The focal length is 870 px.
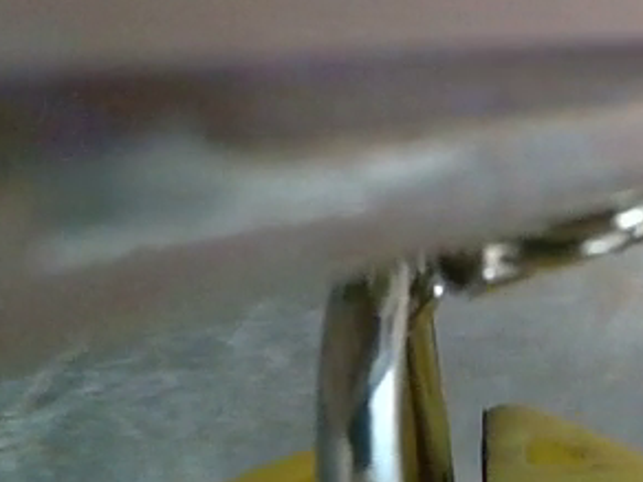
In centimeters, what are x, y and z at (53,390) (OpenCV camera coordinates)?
(-4.4, 2.4, 15.5)

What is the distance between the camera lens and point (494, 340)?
304 millimetres

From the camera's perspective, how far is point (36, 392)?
0.501 ft

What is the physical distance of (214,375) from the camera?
0.188m

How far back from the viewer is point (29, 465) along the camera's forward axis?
152 mm

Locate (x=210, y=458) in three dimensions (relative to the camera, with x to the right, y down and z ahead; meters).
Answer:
(-0.022, 0.044, 0.186)

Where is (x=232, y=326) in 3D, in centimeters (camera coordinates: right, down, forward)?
(-1.8, 1.8, 19.2)

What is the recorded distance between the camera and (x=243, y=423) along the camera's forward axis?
19.5cm

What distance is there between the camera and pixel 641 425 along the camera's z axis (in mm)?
465

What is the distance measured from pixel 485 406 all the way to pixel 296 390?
109 millimetres

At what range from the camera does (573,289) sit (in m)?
0.379

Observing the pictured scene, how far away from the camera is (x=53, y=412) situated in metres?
0.155

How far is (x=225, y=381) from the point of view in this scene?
190 millimetres
